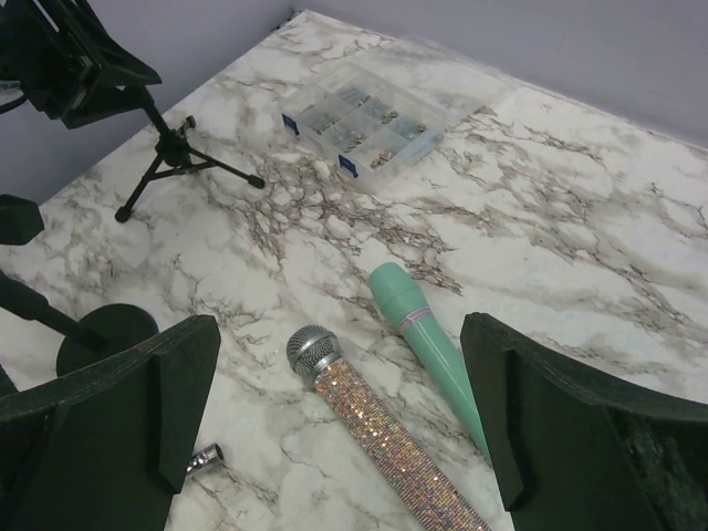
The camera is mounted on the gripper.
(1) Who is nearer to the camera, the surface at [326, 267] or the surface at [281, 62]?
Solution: the surface at [326, 267]
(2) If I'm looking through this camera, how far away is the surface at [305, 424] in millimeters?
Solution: 405 mm
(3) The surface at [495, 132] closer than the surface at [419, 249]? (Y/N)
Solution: N
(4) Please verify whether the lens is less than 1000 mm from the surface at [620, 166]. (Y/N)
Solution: Y
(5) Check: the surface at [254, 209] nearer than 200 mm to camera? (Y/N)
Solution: N
